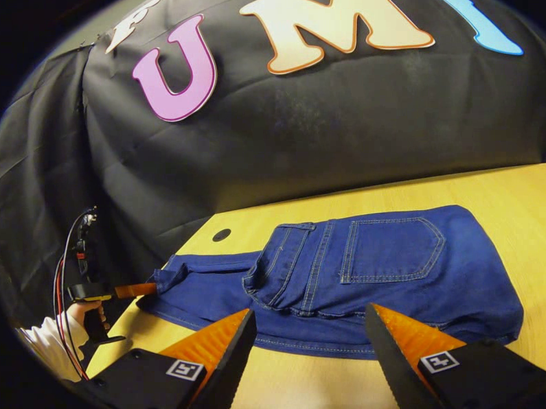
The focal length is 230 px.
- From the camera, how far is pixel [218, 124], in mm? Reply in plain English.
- Roughly 479mm from the viewpoint.
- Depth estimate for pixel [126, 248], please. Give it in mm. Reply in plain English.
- Looks like 715mm.
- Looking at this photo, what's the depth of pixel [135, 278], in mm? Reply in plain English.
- I'd say 717mm.
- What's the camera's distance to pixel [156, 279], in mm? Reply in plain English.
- Around 421mm.
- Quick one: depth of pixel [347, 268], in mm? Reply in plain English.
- I'd say 238mm.
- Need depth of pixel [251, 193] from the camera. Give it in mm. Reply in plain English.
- I'd estimate 578mm.
